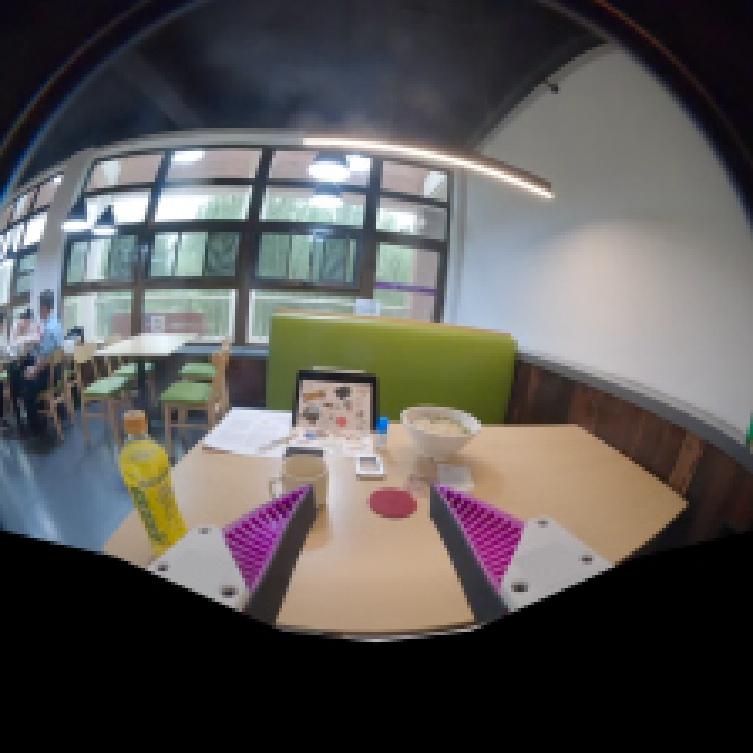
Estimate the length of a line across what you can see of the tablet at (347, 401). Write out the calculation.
Physical size ≈ 24.4 cm
Edges: (297, 401), (378, 401)
Size in the image = 378 - 297 = 81 px
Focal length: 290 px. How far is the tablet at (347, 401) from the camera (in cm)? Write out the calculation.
Distance = focal length * physical size / size in the image = 290 * 24.4 / 81 = 87.4 cm
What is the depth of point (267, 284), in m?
3.001
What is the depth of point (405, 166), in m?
2.974
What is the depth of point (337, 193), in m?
2.230
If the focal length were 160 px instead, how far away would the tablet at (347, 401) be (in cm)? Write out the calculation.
Distance = focal length * physical size / size in the image = 160 * 24.4 / 81 = 48.2 cm
